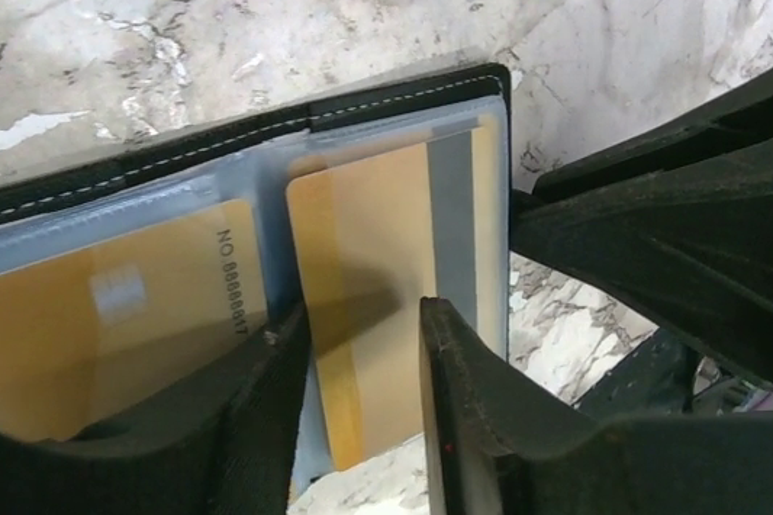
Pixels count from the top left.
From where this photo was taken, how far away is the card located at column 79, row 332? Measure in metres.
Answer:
0.110
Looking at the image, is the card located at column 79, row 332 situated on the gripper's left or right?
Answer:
left
